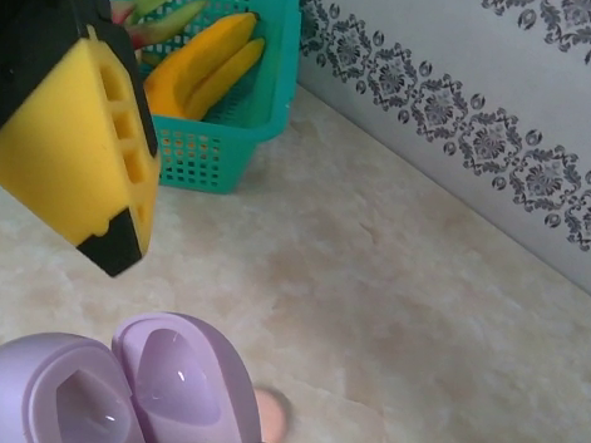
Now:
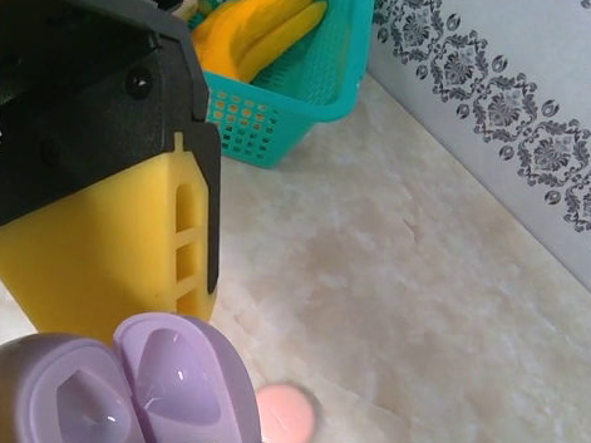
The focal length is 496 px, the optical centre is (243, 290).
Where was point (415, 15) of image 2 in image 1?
[345, 38]
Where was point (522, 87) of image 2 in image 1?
[449, 86]
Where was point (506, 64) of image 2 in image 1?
[431, 68]
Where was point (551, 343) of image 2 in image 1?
[518, 320]
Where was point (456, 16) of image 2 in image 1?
[379, 33]
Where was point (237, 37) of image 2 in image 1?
[181, 80]
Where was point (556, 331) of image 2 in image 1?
[522, 309]
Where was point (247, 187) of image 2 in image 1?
[207, 214]
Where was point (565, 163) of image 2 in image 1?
[502, 149]
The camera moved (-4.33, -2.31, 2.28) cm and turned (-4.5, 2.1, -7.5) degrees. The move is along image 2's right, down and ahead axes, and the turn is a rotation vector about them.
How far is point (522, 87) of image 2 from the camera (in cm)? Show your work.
In image 1: (449, 86)
Lens distortion: small
Corrected for the turn = (449, 86) rotated by (4.5, -2.1, 7.5) degrees = (462, 71)
Parallax in x = 462 - 522 = -60 px
Pixels from centre = 462 - 243 = 219 px
Depth = (focal length * move right - pixels from centre * move ahead) / parallax = (496 * (-4.33) - 219 * 2.28) / (-60) = (-2147.68 - 499.32) / (-60) = -2647 / (-60) = 44.1 cm
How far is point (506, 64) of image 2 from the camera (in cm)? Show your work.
In image 1: (431, 68)
Lens distortion: small
Corrected for the turn = (431, 68) rotated by (4.5, -2.1, 7.5) degrees = (447, 50)
Parallax in x = 447 - 506 = -59 px
Pixels from centre = 447 - 243 = 204 px
Depth = (focal length * move right - pixels from centre * move ahead) / parallax = (496 * (-4.33) - 204 * 2.28) / (-59) = (-2147.68 - 465.12) / (-59) = -2612.8 / (-59) = 44.3 cm
